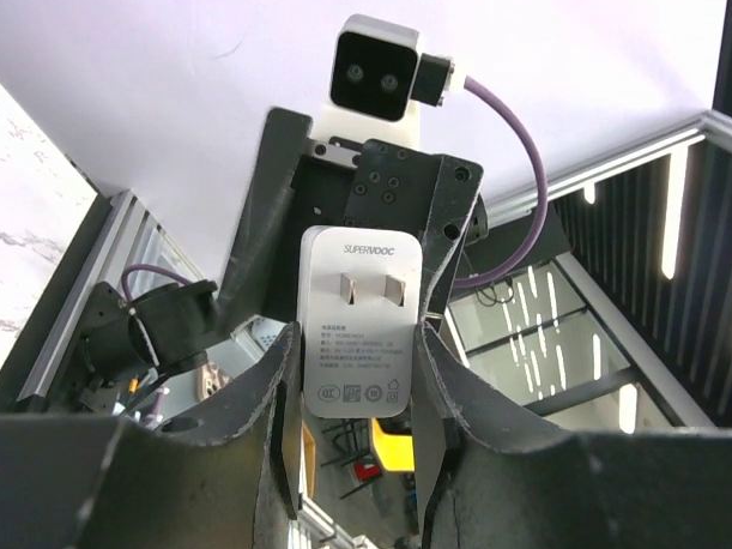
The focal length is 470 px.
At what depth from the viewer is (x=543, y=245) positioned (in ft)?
3.200

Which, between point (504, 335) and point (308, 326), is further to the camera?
point (504, 335)

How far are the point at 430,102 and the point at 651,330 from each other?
14.217 ft

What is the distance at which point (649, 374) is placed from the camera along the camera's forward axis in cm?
384.1

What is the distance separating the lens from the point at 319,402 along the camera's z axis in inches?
5.18

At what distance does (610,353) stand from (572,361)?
0.350 metres

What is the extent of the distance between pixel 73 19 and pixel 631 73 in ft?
2.582

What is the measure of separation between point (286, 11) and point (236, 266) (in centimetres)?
53.9

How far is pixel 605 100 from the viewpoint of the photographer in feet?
2.454

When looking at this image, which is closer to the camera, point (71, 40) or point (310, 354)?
point (310, 354)

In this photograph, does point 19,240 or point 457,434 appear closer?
point 457,434

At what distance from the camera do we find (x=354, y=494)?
3.742 meters

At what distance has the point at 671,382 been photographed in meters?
3.755

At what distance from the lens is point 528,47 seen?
2.200 feet

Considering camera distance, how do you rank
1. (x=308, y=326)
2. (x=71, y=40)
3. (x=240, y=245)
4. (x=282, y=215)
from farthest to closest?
(x=71, y=40)
(x=282, y=215)
(x=240, y=245)
(x=308, y=326)

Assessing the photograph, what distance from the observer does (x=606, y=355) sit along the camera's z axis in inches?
172.92

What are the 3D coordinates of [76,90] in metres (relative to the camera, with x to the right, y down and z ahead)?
(-0.380, -0.241, 0.609)

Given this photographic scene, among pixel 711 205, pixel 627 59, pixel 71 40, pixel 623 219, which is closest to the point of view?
pixel 71 40

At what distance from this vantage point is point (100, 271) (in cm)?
57.4

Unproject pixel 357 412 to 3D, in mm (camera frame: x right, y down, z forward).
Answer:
(-2, 40, 134)

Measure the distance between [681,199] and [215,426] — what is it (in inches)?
138.41

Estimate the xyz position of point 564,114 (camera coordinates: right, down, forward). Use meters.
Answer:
(0.321, -0.258, 0.752)

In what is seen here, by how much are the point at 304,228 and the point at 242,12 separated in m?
0.478
